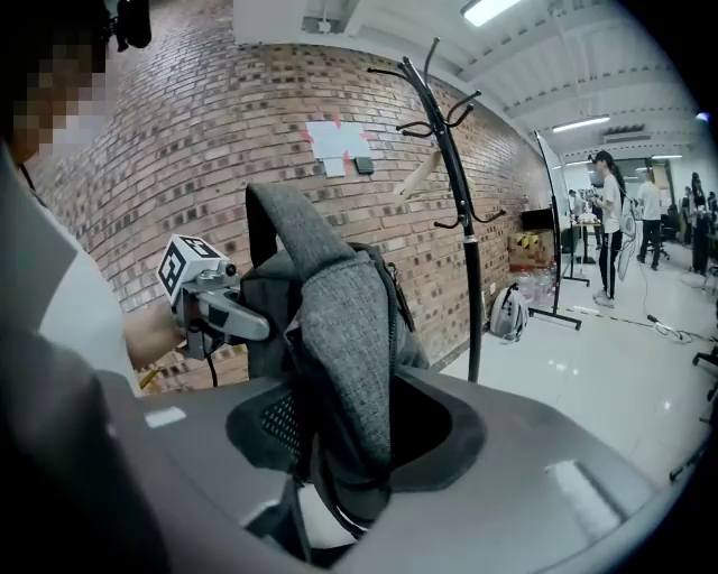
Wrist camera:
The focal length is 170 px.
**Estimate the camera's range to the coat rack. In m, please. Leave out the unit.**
0.454

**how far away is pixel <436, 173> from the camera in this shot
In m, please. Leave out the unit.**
0.925

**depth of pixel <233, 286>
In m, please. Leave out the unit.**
0.219

